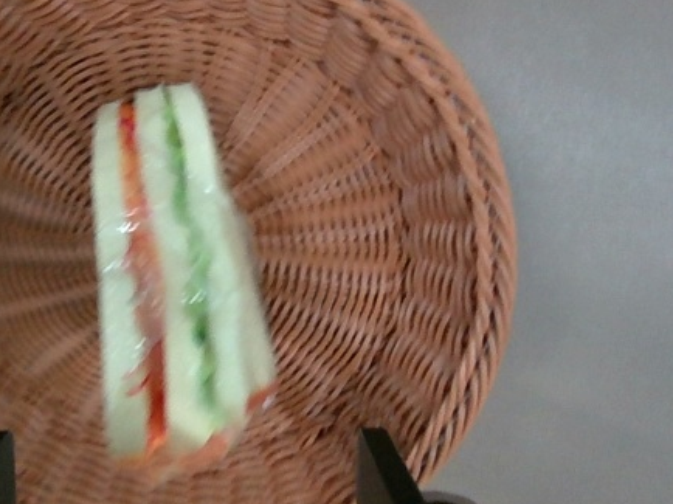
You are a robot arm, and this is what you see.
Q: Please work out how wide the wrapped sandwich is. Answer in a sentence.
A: That'd be about 2.2 inches.
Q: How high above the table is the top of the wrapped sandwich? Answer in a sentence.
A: It reaches 4.8 inches.
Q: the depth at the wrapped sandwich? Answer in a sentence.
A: I'd estimate 7.6 inches.
